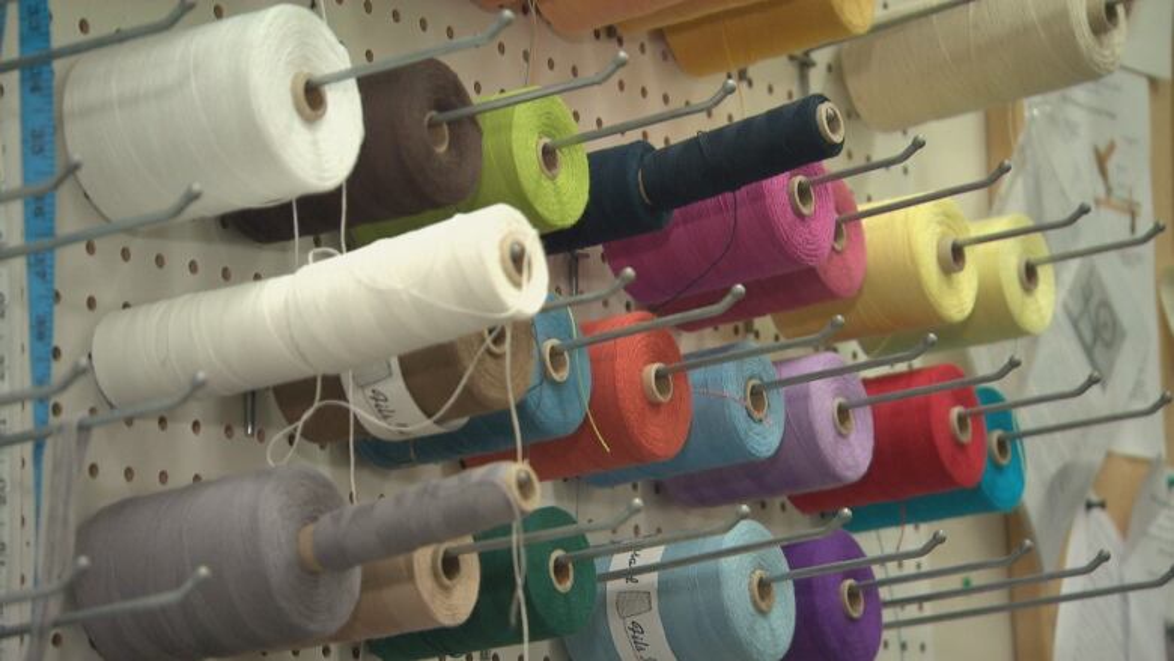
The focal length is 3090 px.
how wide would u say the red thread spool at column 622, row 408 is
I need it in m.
0.10
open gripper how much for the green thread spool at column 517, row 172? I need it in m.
0.09
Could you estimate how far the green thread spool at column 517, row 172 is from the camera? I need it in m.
1.85
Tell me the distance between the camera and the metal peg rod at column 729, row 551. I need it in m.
1.89
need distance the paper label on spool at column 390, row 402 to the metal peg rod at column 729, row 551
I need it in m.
0.25
